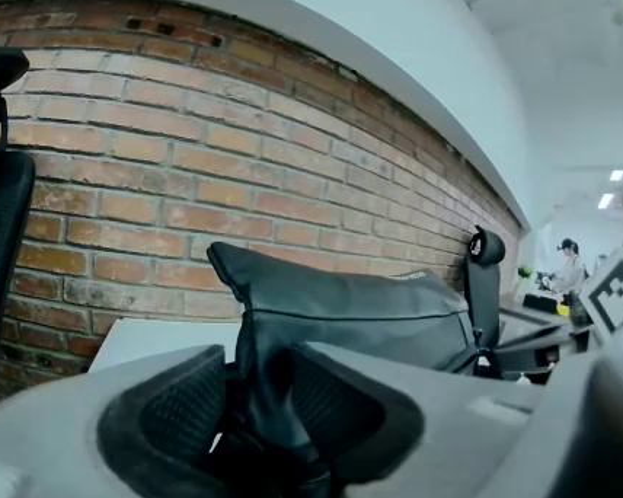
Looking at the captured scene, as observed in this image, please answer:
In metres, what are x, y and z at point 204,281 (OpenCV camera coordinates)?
(-0.210, 0.068, 0.400)

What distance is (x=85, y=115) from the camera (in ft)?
0.742

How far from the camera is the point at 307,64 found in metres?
0.464

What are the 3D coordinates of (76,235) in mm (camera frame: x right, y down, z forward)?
(-411, -22, 252)

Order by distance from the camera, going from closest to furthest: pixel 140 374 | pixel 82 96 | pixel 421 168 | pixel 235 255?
pixel 140 374 → pixel 235 255 → pixel 82 96 → pixel 421 168

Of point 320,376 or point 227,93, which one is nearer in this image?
point 320,376

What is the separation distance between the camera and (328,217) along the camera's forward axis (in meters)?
0.545

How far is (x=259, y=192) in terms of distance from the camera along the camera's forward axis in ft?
1.445

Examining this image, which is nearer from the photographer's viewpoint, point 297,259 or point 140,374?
point 140,374

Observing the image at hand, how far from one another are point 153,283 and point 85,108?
0.370 metres

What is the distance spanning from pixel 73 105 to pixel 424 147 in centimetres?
101.6

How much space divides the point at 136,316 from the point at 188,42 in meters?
0.587

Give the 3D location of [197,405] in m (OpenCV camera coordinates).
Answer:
(-0.042, 0.063, 0.068)

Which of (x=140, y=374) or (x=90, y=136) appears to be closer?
(x=140, y=374)

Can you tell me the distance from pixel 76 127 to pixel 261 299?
18.71 inches

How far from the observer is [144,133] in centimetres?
29.9

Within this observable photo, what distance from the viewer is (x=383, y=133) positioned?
2.062 feet

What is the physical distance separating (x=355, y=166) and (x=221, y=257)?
0.544 meters

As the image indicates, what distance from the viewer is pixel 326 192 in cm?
53.4

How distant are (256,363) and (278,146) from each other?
45.5 centimetres

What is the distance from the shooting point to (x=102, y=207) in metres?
0.275

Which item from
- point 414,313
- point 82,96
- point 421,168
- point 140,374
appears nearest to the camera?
point 140,374

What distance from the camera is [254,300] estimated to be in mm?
103
